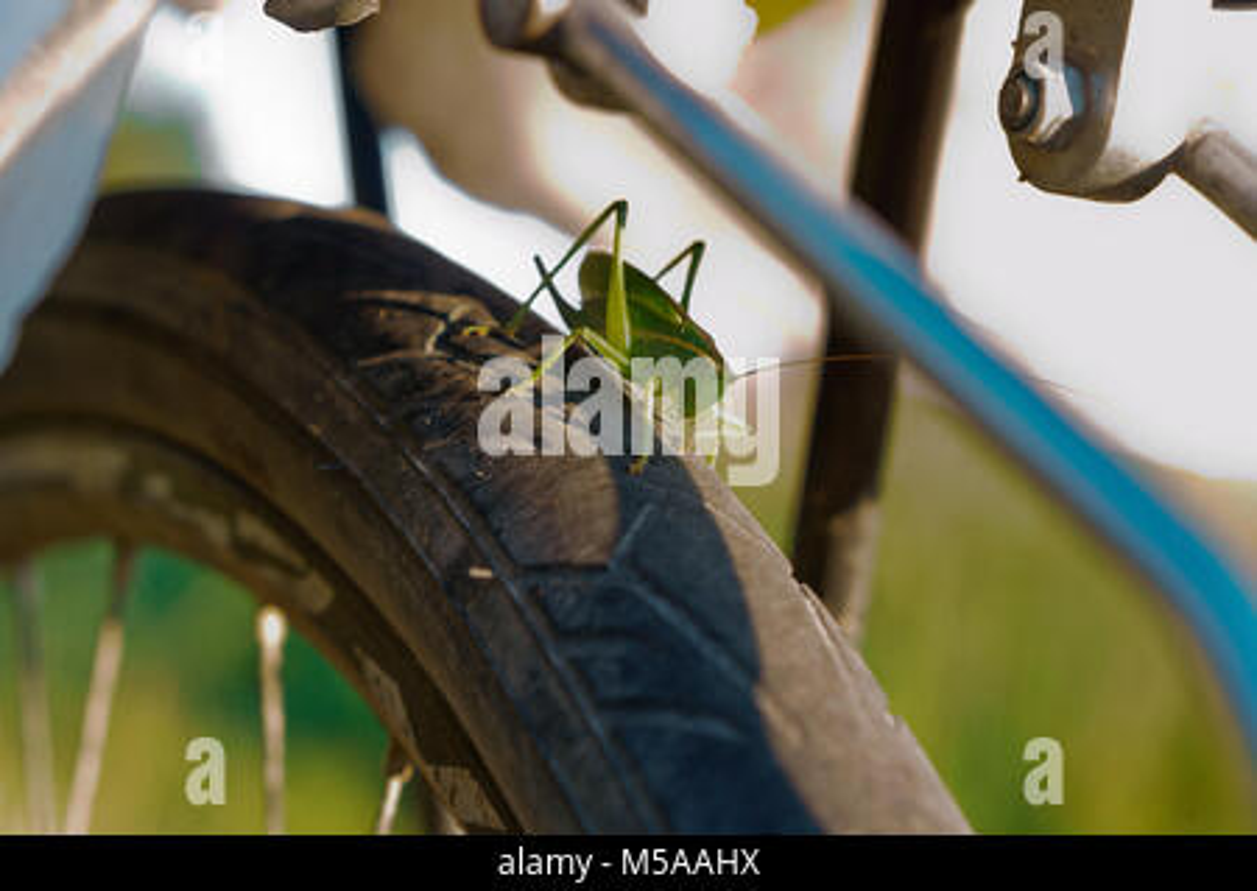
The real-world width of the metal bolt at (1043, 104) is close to 10 mm.
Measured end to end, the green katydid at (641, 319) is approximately 76 mm.
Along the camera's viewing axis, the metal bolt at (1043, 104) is 217 mm out.
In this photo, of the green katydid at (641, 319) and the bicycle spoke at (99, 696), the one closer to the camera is the green katydid.
